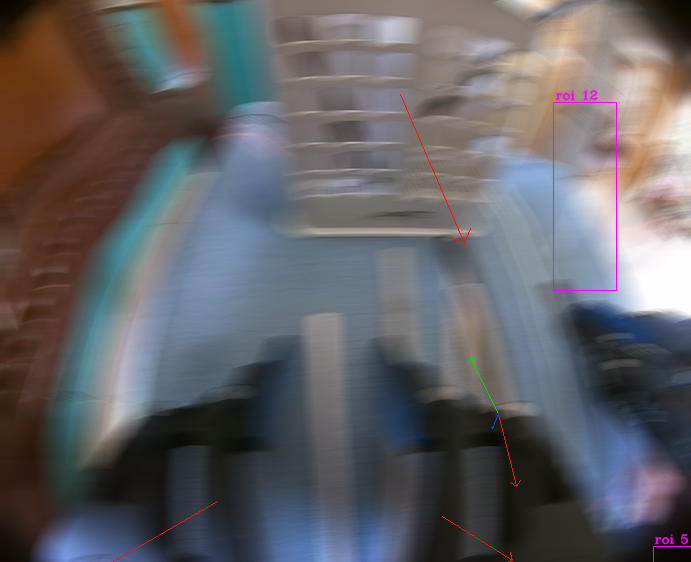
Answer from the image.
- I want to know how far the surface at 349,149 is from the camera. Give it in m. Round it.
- ~0.11 meters
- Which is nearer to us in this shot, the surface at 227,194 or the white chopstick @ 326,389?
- the white chopstick @ 326,389
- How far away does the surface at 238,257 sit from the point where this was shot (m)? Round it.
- ~0.14 meters
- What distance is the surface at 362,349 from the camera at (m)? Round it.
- ~0.12 meters
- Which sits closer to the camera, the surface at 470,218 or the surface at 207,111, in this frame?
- the surface at 470,218
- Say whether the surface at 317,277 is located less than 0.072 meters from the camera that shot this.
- no
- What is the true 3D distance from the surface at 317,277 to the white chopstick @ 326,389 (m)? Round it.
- ~0.06 meters
